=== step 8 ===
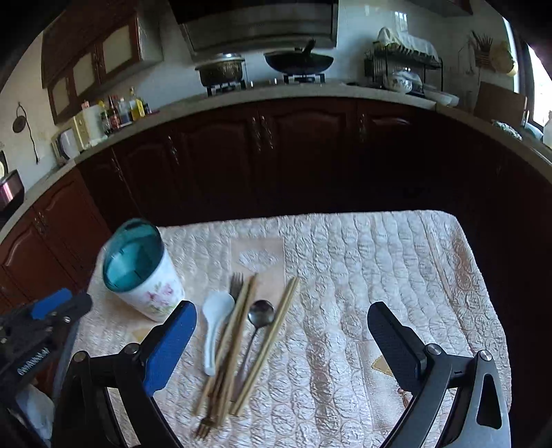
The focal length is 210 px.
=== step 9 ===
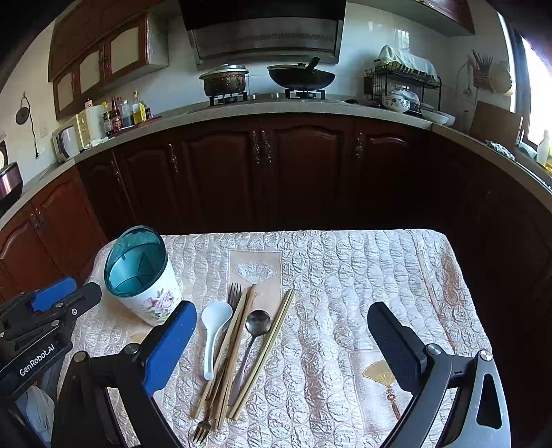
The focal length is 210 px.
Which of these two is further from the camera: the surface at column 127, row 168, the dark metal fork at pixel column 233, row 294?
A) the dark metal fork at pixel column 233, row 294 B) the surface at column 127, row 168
B
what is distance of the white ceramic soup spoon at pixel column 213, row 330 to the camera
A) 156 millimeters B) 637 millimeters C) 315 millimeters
C
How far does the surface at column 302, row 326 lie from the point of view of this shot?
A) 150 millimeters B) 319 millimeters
B
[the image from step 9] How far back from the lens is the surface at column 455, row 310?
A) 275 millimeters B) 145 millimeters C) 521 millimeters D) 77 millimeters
A
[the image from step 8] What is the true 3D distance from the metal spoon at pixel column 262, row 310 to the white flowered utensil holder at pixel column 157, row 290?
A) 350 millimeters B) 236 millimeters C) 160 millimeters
C
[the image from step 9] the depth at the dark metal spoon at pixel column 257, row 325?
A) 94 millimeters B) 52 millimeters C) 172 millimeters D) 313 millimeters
D
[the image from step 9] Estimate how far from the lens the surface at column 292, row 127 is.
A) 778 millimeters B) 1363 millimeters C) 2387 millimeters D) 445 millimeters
A
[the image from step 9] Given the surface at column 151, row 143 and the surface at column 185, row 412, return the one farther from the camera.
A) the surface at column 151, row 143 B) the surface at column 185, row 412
A
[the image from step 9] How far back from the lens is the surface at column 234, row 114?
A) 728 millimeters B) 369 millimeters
A
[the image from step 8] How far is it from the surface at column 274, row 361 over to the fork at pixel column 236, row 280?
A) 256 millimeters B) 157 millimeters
B
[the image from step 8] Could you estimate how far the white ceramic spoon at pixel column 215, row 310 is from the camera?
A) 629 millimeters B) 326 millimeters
B
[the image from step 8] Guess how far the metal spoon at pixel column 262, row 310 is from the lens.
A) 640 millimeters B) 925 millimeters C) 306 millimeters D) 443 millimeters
C
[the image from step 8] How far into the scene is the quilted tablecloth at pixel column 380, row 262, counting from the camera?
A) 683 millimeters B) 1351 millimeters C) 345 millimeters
C
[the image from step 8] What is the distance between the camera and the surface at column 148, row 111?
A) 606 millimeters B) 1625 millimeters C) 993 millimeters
C
